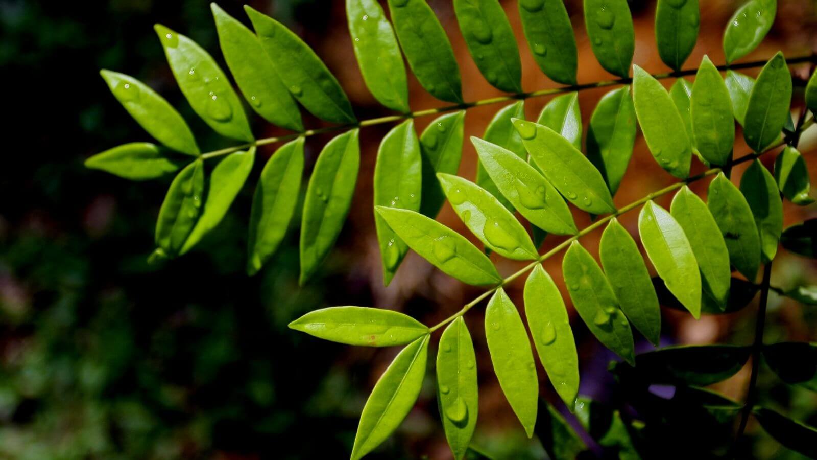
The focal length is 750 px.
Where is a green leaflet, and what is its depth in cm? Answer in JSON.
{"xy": [396, 190], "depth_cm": 21.9}
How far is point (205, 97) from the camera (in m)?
0.217
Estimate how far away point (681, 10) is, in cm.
21.7
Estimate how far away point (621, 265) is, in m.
0.199
